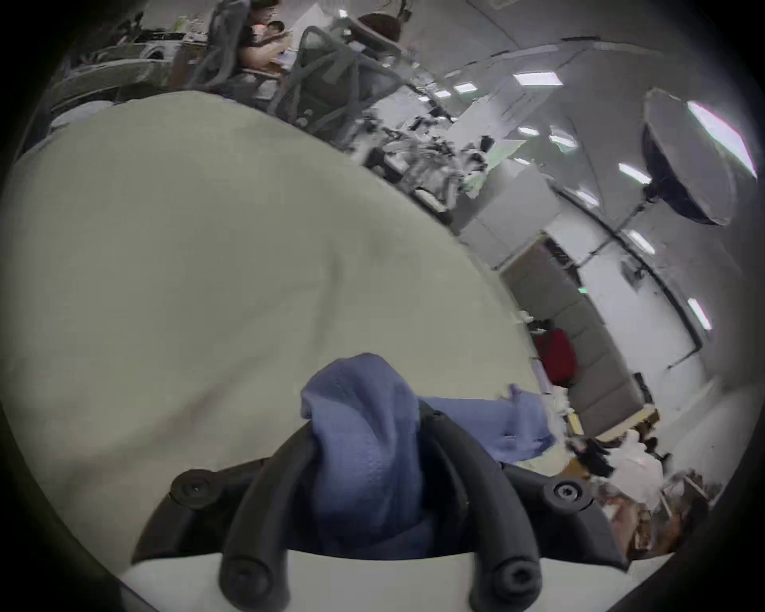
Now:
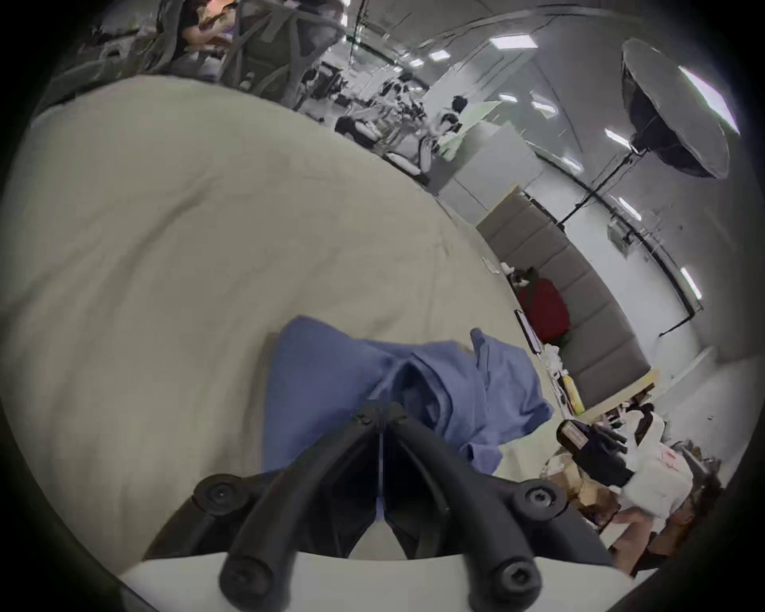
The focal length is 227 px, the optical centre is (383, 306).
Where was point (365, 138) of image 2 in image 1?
[393, 172]
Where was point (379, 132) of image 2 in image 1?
[407, 166]
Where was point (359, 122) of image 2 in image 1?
[389, 155]
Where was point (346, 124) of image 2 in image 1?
[377, 157]
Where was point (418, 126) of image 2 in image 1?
[445, 163]
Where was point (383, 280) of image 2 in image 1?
[458, 352]
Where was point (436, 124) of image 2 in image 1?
[462, 161]
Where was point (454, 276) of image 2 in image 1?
[491, 337]
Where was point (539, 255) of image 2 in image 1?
[555, 306]
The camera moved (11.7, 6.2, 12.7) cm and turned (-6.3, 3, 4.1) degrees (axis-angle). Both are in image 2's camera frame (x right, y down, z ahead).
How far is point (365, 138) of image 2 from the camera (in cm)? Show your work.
Same point in image 1: (393, 172)
Lens distortion: too large to triangulate
Depth by eye ≈ 282.1 cm
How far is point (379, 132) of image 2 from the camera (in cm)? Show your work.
Same point in image 1: (407, 166)
Lens distortion: too large to triangulate
Depth by eye ≈ 303.6 cm
